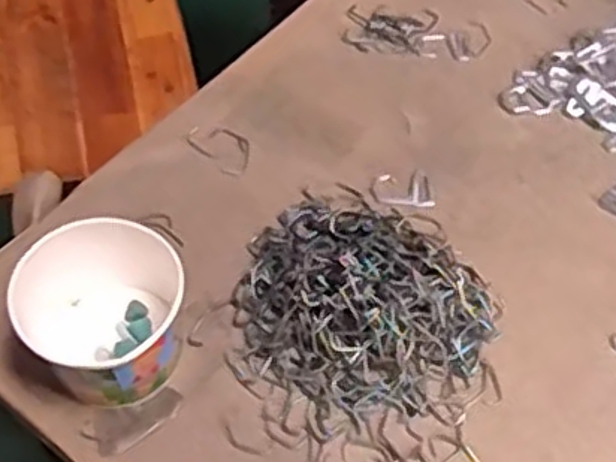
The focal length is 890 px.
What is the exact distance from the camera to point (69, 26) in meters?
0.956

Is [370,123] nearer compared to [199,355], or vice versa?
[199,355]

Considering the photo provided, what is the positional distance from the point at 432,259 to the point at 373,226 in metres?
0.043

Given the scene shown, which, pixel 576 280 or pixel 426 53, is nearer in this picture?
pixel 576 280

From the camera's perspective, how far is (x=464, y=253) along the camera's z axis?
1.912 ft

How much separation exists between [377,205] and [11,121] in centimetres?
46.1

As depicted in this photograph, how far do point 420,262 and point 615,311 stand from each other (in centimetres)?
12.9

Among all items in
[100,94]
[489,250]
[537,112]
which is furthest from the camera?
[100,94]

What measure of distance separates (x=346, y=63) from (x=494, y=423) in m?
0.300

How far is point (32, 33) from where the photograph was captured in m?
0.943

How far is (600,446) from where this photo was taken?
0.515 m

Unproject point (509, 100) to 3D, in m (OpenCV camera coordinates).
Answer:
(0.148, -0.096, 0.662)

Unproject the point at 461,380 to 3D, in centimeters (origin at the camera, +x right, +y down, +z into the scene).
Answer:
(9.2, 8.9, 53.3)

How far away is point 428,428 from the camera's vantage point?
0.518m

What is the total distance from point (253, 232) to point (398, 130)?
0.134 meters

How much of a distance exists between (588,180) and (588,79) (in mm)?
89

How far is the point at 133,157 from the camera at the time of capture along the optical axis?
634 mm

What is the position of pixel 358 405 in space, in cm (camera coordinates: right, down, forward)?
(2.9, 10.3, 52.2)

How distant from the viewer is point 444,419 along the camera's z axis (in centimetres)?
52.1

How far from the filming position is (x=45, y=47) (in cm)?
92.3

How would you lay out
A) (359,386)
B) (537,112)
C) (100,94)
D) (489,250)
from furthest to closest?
(100,94), (537,112), (489,250), (359,386)

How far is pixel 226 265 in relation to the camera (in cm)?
57.6
